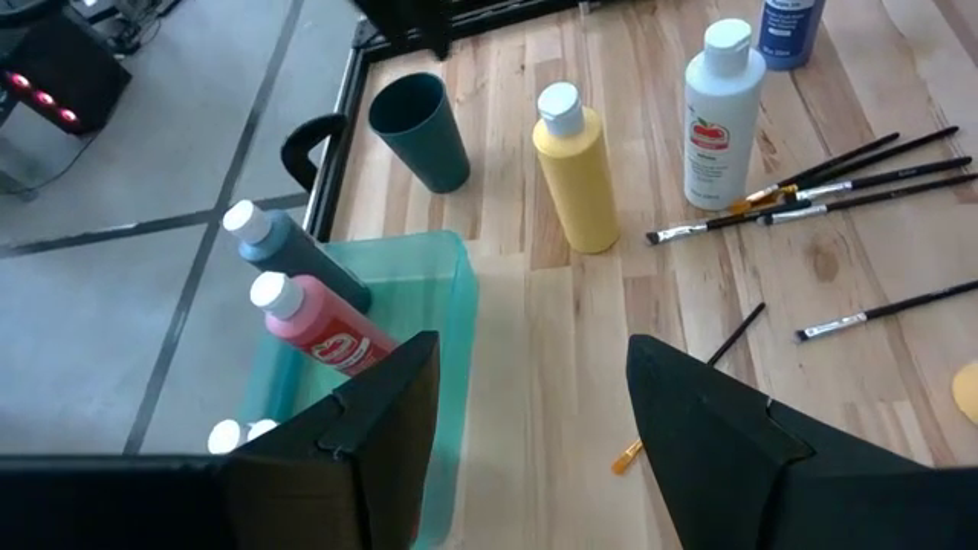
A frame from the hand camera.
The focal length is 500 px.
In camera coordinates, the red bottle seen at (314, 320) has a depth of 34.0 centimeters.
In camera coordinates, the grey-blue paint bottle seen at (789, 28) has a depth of 43.7 centimeters.
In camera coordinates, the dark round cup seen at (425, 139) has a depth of 46.5 centimeters.
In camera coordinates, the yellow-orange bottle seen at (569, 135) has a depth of 33.6 centimeters.
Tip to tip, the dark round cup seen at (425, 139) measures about 11.7 centimeters.
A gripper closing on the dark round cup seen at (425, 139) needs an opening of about 7.0 centimeters.
